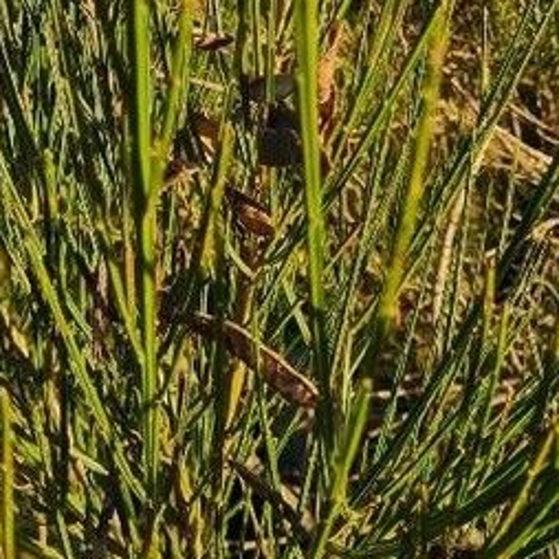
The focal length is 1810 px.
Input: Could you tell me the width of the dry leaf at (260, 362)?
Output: My estimate is 1 centimetre.
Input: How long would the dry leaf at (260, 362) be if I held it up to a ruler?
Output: It measures roughly 6 centimetres.
